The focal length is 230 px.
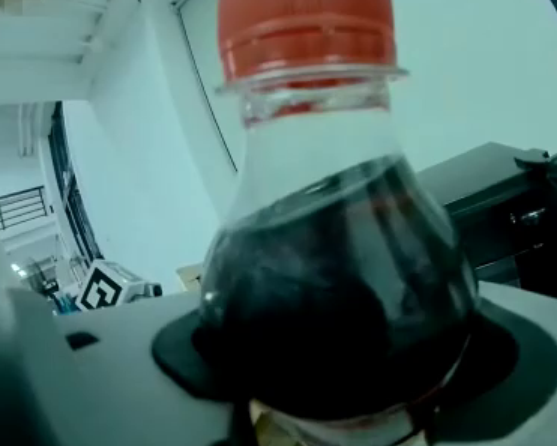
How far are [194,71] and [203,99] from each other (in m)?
0.21

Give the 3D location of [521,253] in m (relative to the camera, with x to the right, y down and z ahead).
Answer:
(0.475, 0.099, 0.301)

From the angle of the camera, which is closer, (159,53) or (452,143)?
(452,143)

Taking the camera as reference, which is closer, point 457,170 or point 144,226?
point 457,170

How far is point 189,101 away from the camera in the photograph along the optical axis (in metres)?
1.18

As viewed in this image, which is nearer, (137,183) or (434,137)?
(434,137)

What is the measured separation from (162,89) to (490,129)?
1623 millimetres

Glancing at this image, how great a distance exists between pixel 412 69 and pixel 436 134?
28.2cm

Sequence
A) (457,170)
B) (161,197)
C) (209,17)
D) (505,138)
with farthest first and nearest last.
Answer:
(161,197) > (209,17) > (505,138) > (457,170)

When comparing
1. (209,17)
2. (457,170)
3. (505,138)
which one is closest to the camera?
(457,170)

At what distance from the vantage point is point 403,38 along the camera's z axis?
58.9 centimetres

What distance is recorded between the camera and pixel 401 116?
72.2 centimetres

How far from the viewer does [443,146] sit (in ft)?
2.22

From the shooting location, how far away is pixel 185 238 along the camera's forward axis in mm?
1456

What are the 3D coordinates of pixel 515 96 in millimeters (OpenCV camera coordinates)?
(857, -427, 441)

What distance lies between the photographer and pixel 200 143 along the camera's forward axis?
119.1 cm

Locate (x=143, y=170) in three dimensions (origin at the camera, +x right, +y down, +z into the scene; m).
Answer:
(-0.922, -0.305, 1.487)

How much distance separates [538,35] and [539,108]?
1.019 feet

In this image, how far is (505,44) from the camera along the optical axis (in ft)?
1.24

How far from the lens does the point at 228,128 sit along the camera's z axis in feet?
4.05

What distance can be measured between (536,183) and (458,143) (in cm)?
57.8

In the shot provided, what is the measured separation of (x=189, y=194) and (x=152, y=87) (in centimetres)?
67.1

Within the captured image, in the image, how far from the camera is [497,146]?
0.40 metres
